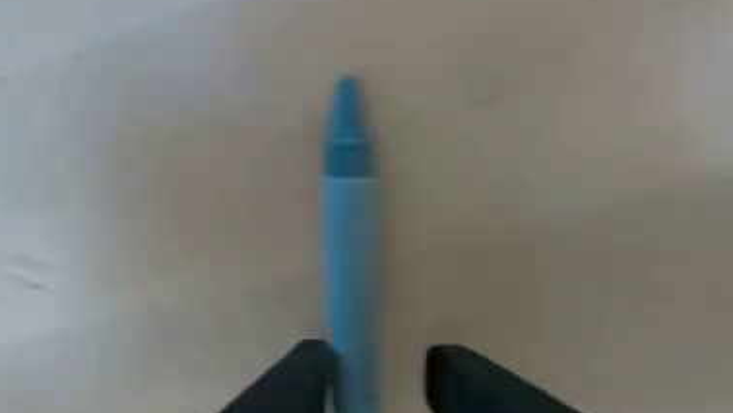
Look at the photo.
Guess how far the grey-blue crayon at pixel (x=351, y=258) is from the lens. A rough figure will do. Reply in plain English. Answer: The camera depth at the grey-blue crayon at pixel (x=351, y=258) is 92 mm.
How distant is point (x=518, y=373) from point (x=194, y=355)? A rough figure will do. Reply in plain English. Answer: Between point (x=194, y=355) and point (x=518, y=373), the distance is 53 mm.
depth from camera for point (x=522, y=222)
A rough figure will do. Reply in plain English. Answer: Along the camera's viewing axis, point (x=522, y=222) is 91 mm out.
Point (x=254, y=107): more than 40 mm from the lens or not? Reply YES or NO. Answer: YES
Estimate the distance between the camera and point (x=76, y=377). A rough figure will do. Reply in plain English. Answer: Along the camera's viewing axis, point (x=76, y=377) is 105 mm out.
what is distance of point (x=518, y=373) to the camera
A rough figure will do. Reply in plain English. Answer: In camera coordinates, point (x=518, y=373) has a depth of 97 mm.
